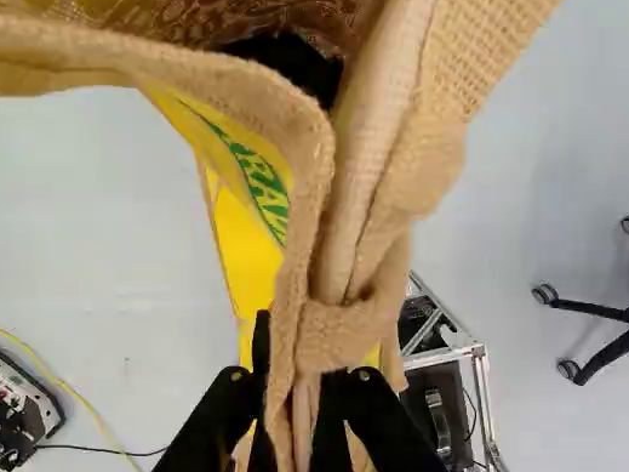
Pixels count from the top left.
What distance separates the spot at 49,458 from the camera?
It's about 1318mm away.
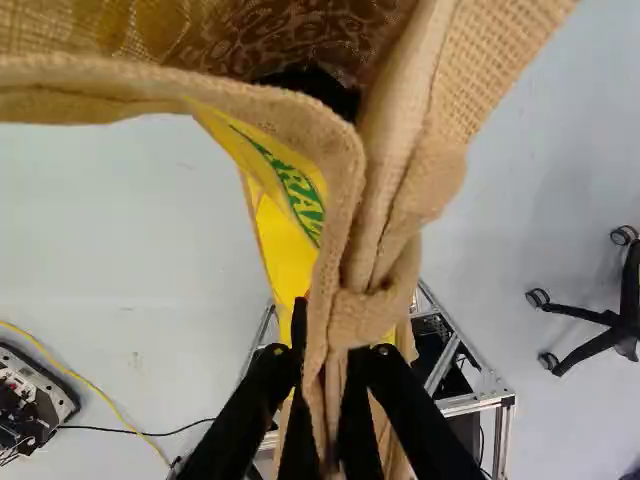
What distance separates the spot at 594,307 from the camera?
It's about 988mm away.
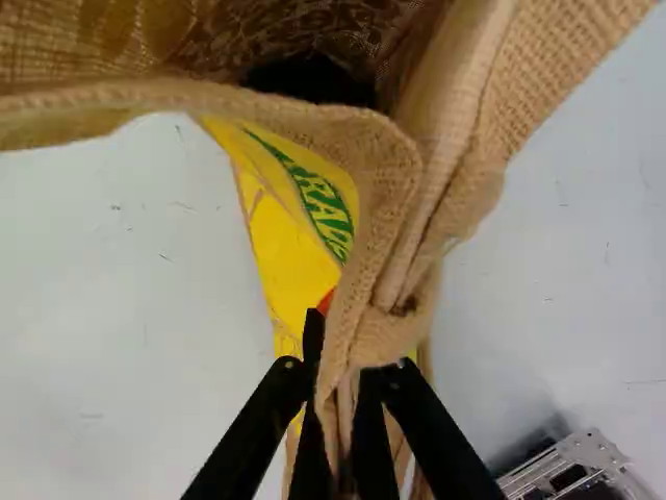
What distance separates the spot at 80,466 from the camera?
It's about 461mm away.
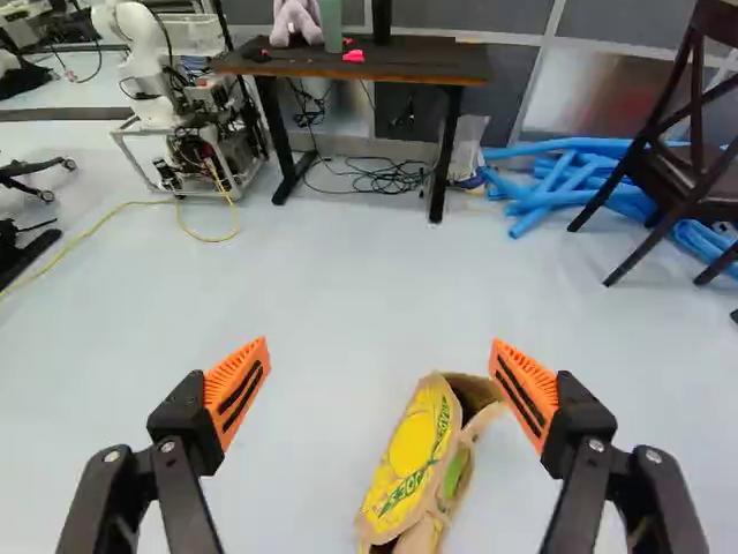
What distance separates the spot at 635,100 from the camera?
It's about 1412mm away.
